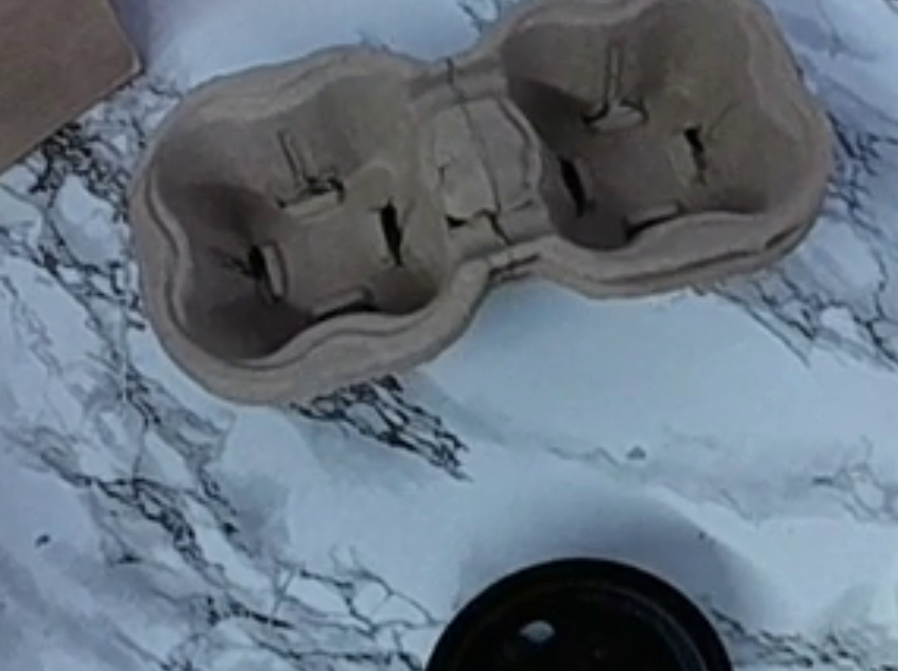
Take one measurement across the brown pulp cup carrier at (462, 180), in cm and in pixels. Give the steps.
True size ≈ 21.0 cm
Endpoints: (143, 273), (800, 83)
Apparent size = √((800 − 143)² + (273 − 83)²) = 684 px
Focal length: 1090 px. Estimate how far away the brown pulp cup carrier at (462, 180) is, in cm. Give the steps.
Depth = focal length × true size ÷ apparent size = 1090 × 21.0 ÷ 684 = 33.5 cm
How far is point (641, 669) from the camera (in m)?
0.307
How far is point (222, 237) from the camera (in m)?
0.333
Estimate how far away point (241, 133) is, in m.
0.331
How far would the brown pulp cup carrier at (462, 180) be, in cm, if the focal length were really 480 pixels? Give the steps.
Depth = focal length × true size ÷ apparent size = 480 × 21.0 ÷ 684 = 14.7 cm
